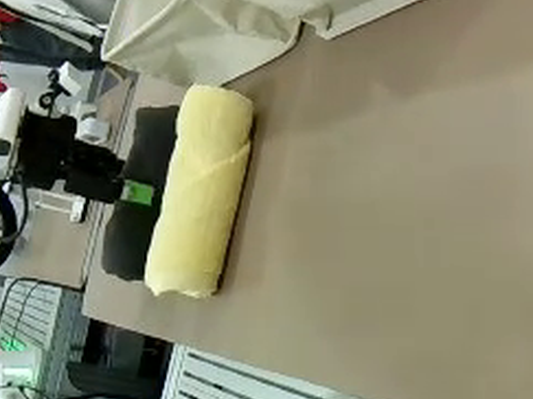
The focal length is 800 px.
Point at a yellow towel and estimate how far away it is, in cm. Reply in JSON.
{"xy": [189, 244], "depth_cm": 77.7}
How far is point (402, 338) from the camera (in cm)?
53.9
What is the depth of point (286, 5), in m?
0.676
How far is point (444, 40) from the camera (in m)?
0.578
